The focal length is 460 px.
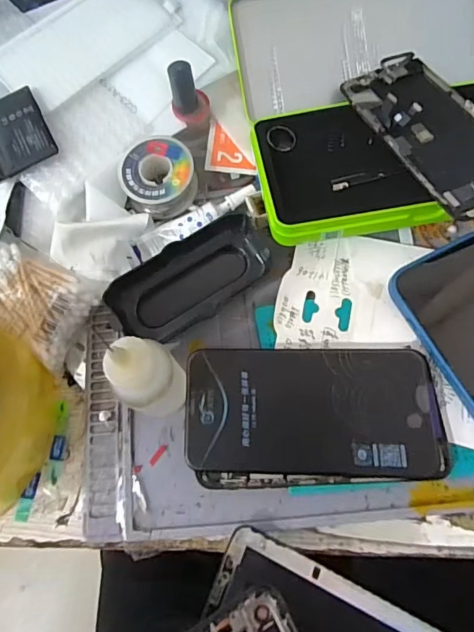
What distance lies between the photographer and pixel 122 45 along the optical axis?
0.326m

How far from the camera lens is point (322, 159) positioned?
311mm

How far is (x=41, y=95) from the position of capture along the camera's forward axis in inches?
12.24

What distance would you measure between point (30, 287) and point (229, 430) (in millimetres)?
158

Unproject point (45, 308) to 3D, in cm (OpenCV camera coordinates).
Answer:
(-12.8, -0.8, 29.9)

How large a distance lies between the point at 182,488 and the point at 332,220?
0.185 m

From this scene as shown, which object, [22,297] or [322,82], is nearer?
[22,297]

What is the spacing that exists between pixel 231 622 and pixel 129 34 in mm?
382

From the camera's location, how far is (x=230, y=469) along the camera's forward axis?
28.3 centimetres

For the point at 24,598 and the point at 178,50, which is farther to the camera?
the point at 24,598

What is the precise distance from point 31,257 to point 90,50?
0.559 feet

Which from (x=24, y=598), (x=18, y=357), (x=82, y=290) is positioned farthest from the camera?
(x=24, y=598)

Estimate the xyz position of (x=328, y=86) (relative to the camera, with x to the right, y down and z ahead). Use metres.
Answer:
(0.071, -0.180, 0.332)

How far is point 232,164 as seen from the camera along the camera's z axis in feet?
1.093

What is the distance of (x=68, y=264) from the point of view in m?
0.308

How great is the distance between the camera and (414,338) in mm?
301

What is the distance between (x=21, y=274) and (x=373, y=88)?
0.284 meters

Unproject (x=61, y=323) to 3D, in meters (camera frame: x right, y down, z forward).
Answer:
(-0.116, 0.002, 0.299)

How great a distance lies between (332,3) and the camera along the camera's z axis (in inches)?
12.41

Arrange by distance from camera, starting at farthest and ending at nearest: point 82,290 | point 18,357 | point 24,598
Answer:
1. point 24,598
2. point 82,290
3. point 18,357

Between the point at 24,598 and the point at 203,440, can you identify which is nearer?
the point at 203,440

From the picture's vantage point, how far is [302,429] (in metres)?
0.284

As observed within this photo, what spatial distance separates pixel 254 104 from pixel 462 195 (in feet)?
0.528
